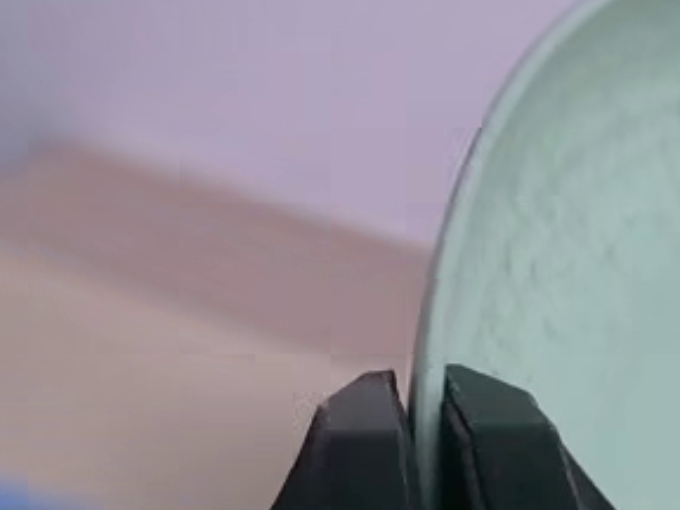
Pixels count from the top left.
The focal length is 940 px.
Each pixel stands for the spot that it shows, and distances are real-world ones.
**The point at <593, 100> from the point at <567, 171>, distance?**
Roughly 1.2 cm.

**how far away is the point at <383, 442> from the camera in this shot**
Roughly 7.8 cm.

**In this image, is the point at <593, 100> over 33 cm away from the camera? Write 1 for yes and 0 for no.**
0

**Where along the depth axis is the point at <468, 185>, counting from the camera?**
Roughly 11.6 cm.

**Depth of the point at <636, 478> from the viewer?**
Roughly 12.4 cm.

